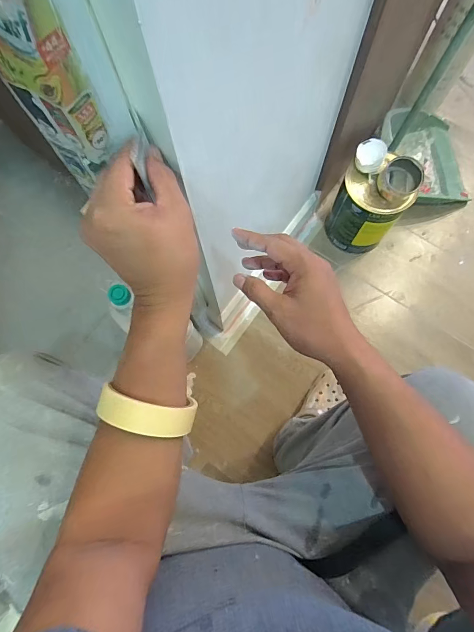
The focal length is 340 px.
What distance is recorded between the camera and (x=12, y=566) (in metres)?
0.342

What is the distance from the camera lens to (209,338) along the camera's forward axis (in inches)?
34.47

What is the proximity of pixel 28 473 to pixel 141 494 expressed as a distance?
0.168m

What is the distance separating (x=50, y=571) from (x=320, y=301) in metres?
0.299

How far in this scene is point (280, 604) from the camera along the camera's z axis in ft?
0.901

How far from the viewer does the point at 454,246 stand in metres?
0.928

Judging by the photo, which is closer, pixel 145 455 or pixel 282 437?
pixel 145 455

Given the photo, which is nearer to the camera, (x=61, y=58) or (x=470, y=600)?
(x=61, y=58)

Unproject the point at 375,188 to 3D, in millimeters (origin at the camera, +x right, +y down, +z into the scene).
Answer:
(311, -286, 754)

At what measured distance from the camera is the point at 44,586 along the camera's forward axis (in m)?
0.240

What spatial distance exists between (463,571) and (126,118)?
1.585 ft

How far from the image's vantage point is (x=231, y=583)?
0.312m

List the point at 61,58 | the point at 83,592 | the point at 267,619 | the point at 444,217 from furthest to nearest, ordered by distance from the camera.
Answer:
1. the point at 444,217
2. the point at 267,619
3. the point at 83,592
4. the point at 61,58

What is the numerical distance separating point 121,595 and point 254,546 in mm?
174

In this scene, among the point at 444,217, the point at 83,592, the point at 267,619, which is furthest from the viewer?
the point at 444,217

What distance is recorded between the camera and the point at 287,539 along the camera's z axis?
0.386 metres

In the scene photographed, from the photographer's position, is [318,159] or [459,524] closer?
[459,524]

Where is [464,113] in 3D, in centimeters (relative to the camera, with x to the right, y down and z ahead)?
(72.2, -64.3, 106.8)

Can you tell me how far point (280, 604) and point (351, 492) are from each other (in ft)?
0.489

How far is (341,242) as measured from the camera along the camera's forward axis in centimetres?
90.7

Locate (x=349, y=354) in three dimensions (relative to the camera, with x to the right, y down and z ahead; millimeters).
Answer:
(102, 35, 304)

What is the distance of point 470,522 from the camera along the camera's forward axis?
28.0cm

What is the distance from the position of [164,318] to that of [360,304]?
746 millimetres
